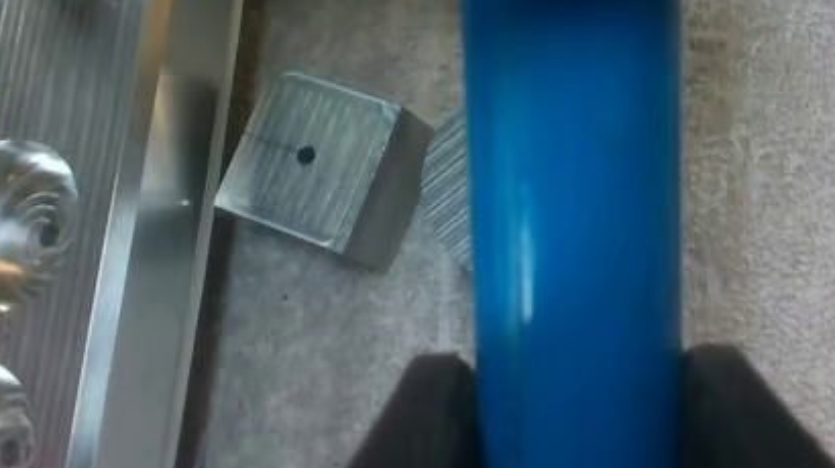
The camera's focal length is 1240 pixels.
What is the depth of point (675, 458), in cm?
9.0
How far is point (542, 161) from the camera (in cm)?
8.3
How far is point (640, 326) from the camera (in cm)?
8.6
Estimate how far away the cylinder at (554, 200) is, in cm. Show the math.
Real span ~ 1.5 cm
Endpoints: (469, 200), (677, 200)
Span in the image = 677 - 469 = 208 px
Depth = focal length * real span / span in the image = 1240 * 1.5 / 208 = 8.9 cm
